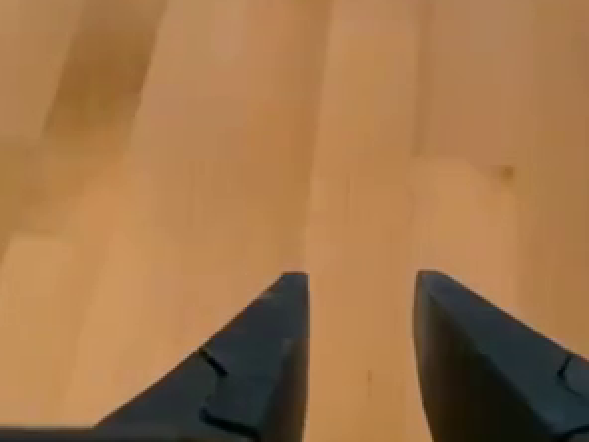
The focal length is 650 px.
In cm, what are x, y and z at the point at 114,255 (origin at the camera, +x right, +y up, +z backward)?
(-8.3, -1.6, -29.5)

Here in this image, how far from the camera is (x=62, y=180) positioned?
1.027ft

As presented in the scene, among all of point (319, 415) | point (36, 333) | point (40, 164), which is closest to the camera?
point (319, 415)

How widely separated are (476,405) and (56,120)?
0.298 meters

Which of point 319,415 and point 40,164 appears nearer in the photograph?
point 319,415

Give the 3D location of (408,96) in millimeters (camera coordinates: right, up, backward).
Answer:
(56, 62, -318)

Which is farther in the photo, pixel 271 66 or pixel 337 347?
pixel 271 66

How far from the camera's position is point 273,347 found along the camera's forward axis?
0.077m

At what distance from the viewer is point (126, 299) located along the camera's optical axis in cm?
28.7

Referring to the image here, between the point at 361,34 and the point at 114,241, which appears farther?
the point at 361,34

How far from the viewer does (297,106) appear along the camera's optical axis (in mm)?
320

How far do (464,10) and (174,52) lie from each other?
15.5cm

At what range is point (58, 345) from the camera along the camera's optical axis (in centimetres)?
28.0

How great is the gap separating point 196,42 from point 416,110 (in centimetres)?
12.3

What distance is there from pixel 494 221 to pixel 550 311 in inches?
1.76

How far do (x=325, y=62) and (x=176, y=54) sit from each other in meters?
0.080

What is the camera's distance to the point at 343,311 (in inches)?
10.91

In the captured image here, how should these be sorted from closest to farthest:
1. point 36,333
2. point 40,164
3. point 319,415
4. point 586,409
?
point 586,409 < point 319,415 < point 36,333 < point 40,164

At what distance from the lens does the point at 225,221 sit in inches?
11.73

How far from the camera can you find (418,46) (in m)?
0.330

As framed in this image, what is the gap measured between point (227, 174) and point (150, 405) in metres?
0.248

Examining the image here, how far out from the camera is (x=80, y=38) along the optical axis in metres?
0.347

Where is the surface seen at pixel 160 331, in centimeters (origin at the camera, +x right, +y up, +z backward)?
(-5.8, -4.7, -28.0)
